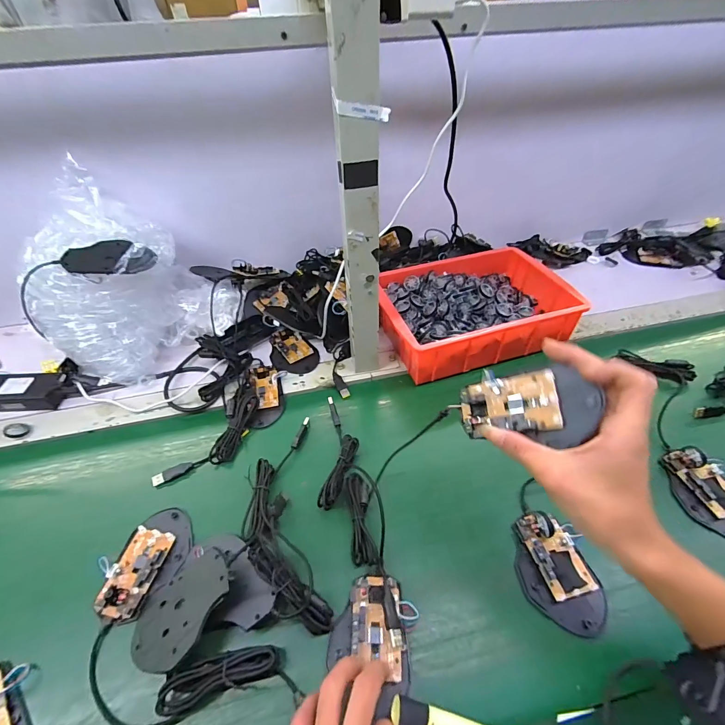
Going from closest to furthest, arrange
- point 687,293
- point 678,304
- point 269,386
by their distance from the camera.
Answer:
1. point 269,386
2. point 678,304
3. point 687,293

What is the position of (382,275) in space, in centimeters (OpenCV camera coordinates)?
(3.5, -14.9, 62.4)

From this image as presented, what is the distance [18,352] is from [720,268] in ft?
4.373

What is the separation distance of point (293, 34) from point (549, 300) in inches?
21.24

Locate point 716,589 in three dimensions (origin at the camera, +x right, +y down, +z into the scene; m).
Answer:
(0.232, 0.149, 0.238)

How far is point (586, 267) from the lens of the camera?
775 millimetres

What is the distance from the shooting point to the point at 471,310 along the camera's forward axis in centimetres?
58.7

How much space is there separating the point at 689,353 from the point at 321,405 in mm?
603

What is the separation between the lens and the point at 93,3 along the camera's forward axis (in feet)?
3.364

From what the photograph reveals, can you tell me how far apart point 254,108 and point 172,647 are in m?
0.819

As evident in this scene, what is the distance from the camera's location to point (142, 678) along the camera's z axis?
1.045 ft

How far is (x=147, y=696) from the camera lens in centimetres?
31.1

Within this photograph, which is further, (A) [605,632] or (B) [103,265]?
(B) [103,265]

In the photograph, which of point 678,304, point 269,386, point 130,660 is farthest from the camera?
point 678,304

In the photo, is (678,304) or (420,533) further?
(678,304)

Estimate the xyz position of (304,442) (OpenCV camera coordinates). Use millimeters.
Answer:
(-79, 108, 490)

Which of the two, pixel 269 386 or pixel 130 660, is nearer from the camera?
pixel 130 660

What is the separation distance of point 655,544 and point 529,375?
139 millimetres

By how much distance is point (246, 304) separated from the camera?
0.656 meters

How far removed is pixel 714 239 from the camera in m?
0.797

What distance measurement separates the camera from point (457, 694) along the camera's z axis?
30.8 centimetres

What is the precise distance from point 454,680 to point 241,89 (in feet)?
2.965

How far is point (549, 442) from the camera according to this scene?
286mm
